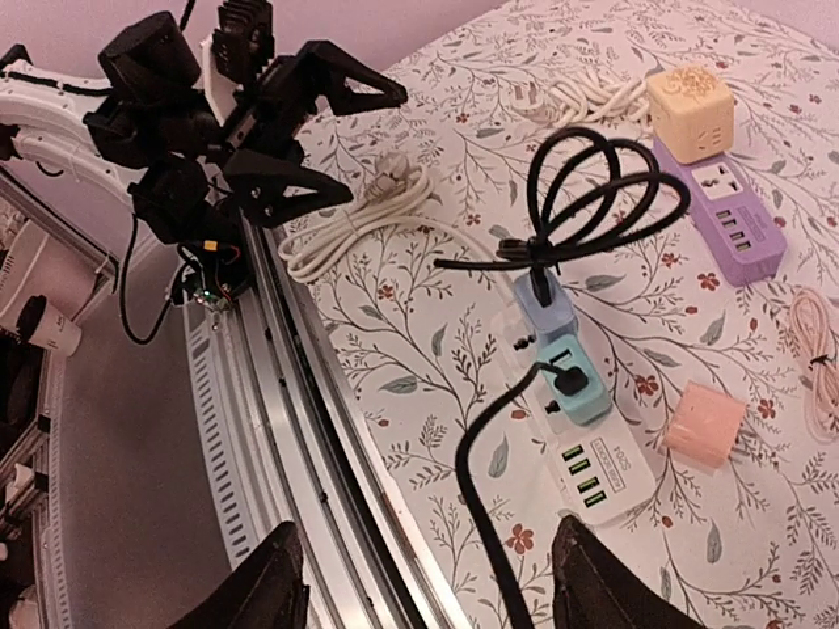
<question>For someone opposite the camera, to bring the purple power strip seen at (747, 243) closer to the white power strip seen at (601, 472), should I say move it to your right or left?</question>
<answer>Right</answer>
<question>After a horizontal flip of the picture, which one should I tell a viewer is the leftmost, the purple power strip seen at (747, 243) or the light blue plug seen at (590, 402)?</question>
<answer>The purple power strip</answer>
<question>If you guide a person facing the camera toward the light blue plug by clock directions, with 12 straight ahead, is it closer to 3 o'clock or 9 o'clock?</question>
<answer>9 o'clock</answer>
